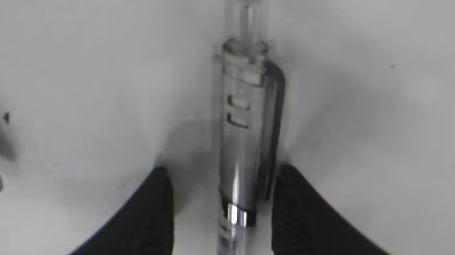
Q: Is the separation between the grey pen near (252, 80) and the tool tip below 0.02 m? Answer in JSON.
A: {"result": false}
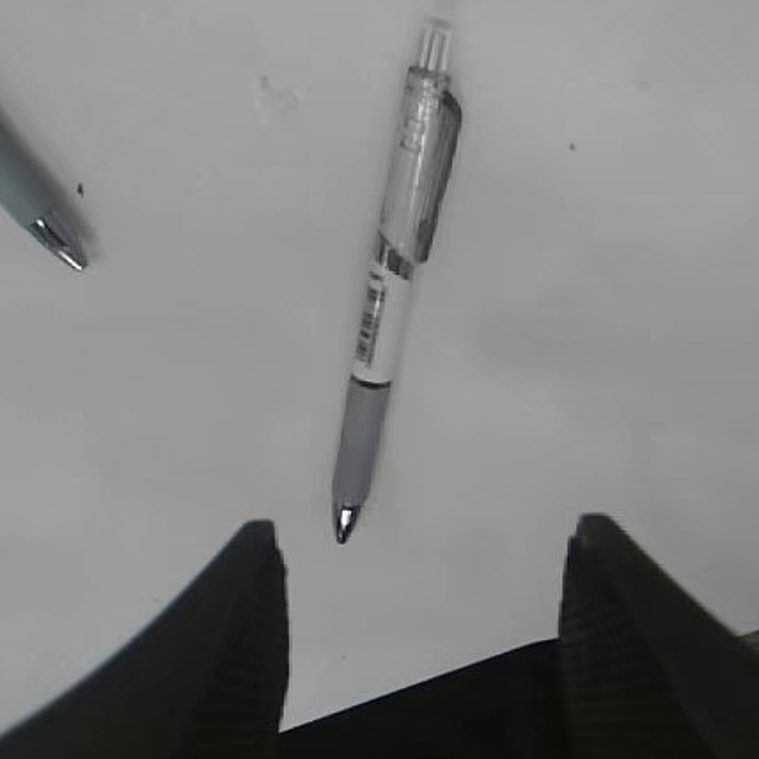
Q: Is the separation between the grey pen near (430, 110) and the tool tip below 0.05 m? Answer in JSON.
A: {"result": false}
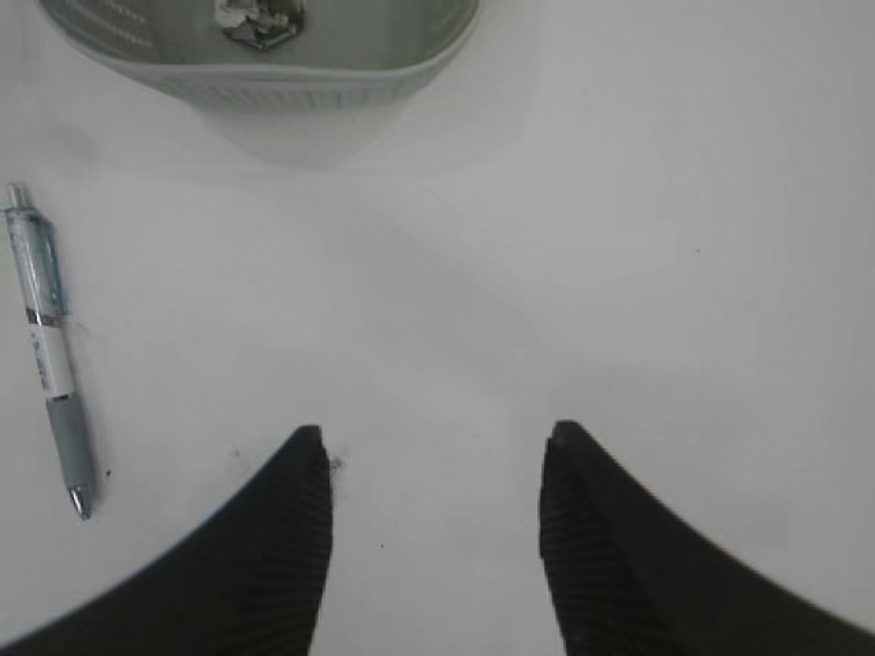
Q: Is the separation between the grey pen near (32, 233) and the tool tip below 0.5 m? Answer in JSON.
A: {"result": true}
